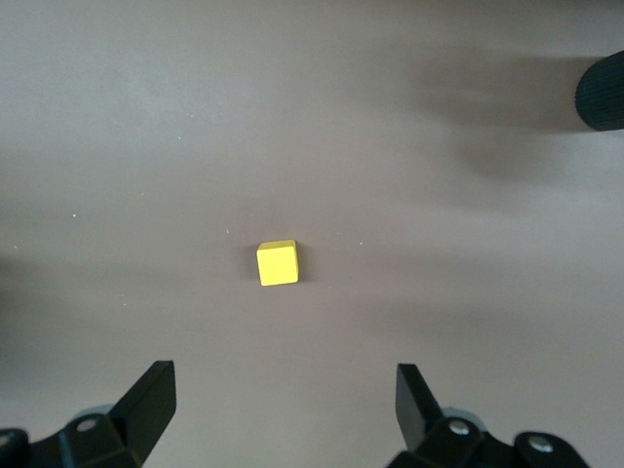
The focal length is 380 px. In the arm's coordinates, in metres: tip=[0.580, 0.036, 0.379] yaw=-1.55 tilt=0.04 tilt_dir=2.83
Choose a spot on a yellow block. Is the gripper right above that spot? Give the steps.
Yellow block: pixel (278, 264)
Spot straight below the gripper: (308, 235)
Offset right in the picture ≈ -0.039 m
Offset up in the picture ≈ -0.031 m
Picture right, in the arm's axes = (cos(yaw), sin(yaw)) = (cos(-1.55), sin(-1.55)) = (0.021, -1.000)
Picture up, in the arm's axes = (-sin(yaw), cos(yaw)) = (1.000, 0.021)
Move = offset right × picture right + offset up × picture up = -0.039 × (0.021, -1.000) + (-0.031) × (1.000, 0.021) = (-0.032, 0.038) m
Goal = tip + move = (0.580, 0.036) + (-0.032, 0.038) = (0.548, 0.074) m
Distance to move = √((-0.032)² + 0.038²) = 0.050 m
Lined up (within 0.02 m)? 0.050 ≥ 0.02, so no
